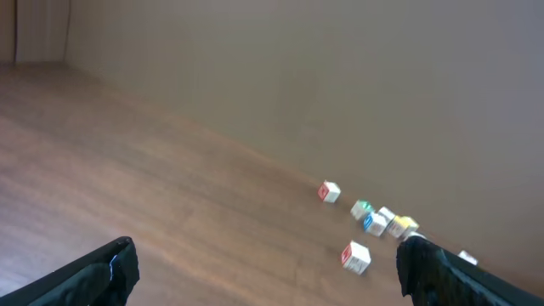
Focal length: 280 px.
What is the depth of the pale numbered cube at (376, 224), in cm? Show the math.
Actual span ≈ 4.1 cm
Edge pixels: (365, 220), (385, 228)
Span in the image = √((385 - 365)² + (228 - 220)²) = 22 px
Depth = focal length × actual span / span in the image = 280 × 4.1 / 22 = 52.2 cm
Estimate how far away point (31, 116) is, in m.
0.414
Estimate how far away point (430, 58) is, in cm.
53.6
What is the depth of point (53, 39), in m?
0.596
